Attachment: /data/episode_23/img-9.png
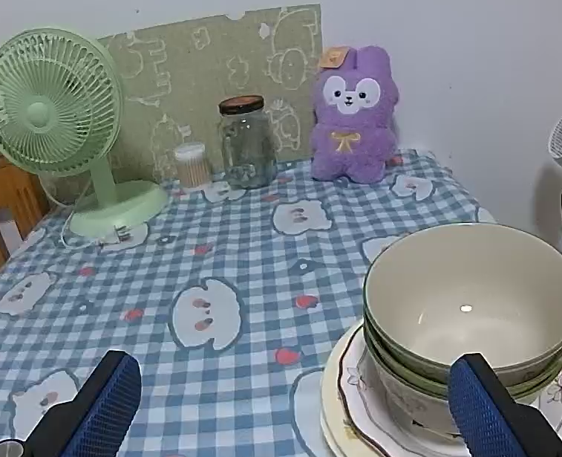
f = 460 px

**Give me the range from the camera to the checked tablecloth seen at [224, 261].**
21.6 inches

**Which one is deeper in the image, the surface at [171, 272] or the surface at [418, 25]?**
the surface at [418, 25]

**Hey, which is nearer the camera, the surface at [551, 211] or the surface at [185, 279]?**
the surface at [185, 279]

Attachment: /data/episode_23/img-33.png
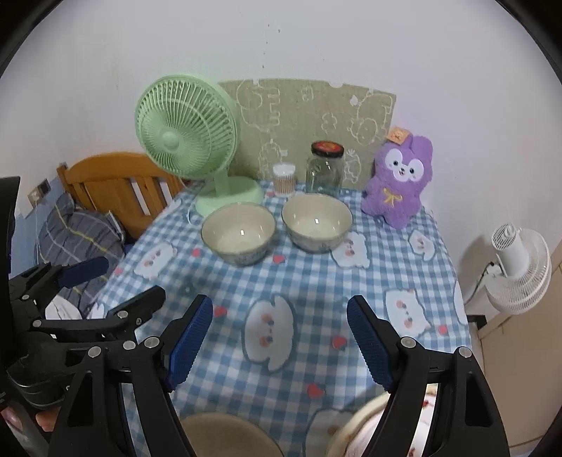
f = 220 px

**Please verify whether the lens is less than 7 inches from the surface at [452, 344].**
no

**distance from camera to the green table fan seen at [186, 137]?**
11.7 inches

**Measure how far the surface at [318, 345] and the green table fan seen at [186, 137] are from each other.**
14.9 inches

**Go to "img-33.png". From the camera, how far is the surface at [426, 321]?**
11.3 inches

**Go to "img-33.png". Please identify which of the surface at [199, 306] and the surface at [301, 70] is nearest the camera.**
the surface at [199, 306]

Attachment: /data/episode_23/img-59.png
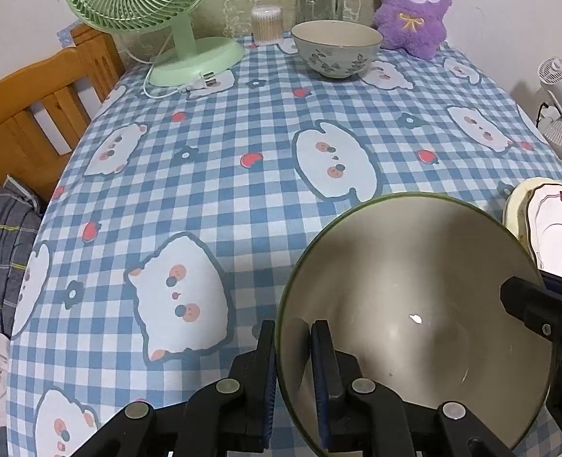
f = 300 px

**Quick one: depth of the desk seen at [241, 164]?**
11.6 inches

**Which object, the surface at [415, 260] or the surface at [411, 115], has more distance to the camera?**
the surface at [411, 115]

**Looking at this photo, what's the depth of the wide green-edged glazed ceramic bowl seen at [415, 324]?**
5.8 inches

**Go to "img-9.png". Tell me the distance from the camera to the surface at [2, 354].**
16.9 inches

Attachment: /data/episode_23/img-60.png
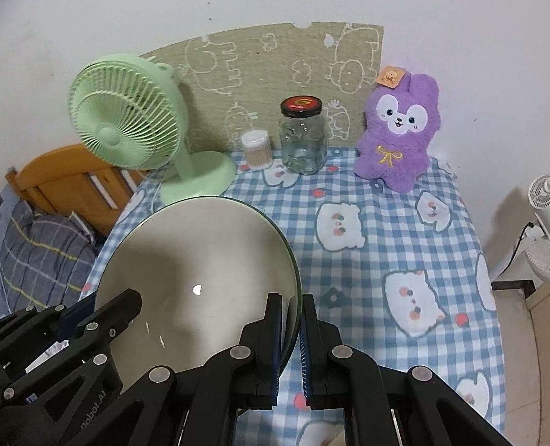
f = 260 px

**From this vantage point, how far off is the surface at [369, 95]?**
16.2 inches

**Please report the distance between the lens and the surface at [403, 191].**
16.9 inches

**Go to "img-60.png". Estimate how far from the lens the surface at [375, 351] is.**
10.7 inches

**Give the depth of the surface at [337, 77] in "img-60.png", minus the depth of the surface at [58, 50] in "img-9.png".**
-3.3 inches

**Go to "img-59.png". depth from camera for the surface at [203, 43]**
18.3 inches

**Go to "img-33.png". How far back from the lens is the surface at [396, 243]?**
16.3 inches

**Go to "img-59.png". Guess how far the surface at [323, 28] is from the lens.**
14.9 inches

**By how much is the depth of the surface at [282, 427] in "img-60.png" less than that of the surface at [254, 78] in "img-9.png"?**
20.8 inches

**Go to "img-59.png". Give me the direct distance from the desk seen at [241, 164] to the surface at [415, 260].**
8.0 inches

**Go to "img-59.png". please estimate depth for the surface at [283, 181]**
10.9 inches

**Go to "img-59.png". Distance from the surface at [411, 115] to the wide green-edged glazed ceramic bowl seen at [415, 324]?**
11.2 inches

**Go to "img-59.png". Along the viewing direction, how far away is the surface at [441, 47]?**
19.1 inches

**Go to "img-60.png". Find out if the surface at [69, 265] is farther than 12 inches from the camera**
yes

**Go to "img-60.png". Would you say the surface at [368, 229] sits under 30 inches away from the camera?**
yes

